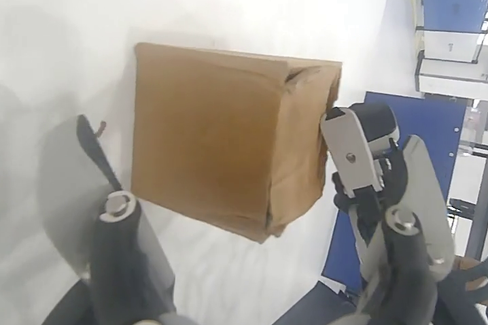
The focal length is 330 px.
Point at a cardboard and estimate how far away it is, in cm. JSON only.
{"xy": [230, 149], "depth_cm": 14.1}
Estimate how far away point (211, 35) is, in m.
0.204
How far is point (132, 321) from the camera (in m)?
0.067
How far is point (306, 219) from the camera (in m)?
0.453
